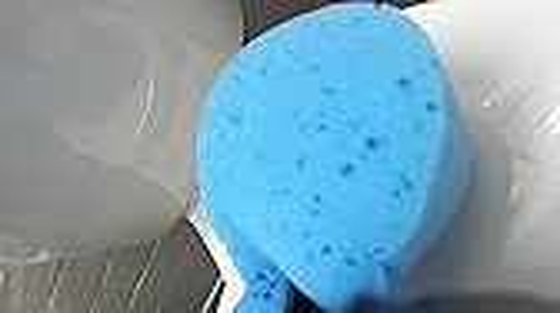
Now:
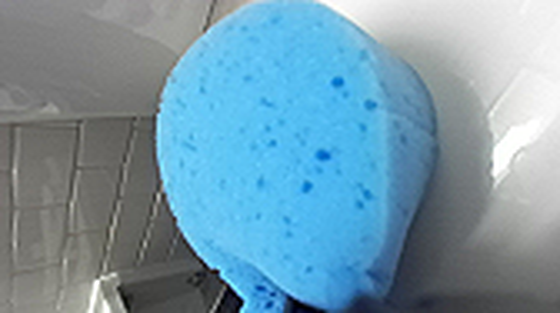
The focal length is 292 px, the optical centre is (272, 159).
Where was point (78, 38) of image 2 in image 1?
[96, 205]
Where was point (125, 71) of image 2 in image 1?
[129, 220]
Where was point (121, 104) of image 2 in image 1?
[121, 240]
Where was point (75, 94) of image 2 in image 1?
[83, 239]
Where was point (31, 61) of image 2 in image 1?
[54, 223]
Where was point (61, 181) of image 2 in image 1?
[46, 276]
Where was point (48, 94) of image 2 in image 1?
[60, 242]
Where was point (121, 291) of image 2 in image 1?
out of view
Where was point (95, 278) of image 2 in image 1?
out of view
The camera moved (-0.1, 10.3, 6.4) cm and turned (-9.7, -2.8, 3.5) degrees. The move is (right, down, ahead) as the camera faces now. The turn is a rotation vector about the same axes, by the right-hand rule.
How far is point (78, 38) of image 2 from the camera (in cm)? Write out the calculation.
In image 1: (96, 205)
Lens distortion: small
With the camera's turn undone = (96, 205) rotated by (9.7, 2.8, -3.5) degrees = (119, 164)
Disparity in y = 164 - 38 = 126 px
Pixels from centre = 164 - 159 = 5 px
Depth = (focal length * move down - pixels from centre * move ahead) / disparity = (292 * 10.3 - 5 * 6.4) / 126 = (3007.6 - 32) / 126 = 2975.6 / 126 = 23.6 cm
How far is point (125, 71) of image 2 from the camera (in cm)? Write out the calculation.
In image 1: (129, 220)
Lens distortion: small
With the camera's turn undone = (129, 220) rotated by (9.7, 2.8, -3.5) degrees = (152, 177)
Disparity in y = 177 - 71 = 106 px
Pixels from centre = 177 - 159 = 18 px
Depth = (focal length * move down - pixels from centre * move ahead) / disparity = (292 * 10.3 - 18 * 6.4) / 106 = (3007.6 - 115.2) / 106 = 2892.4 / 106 = 27.3 cm
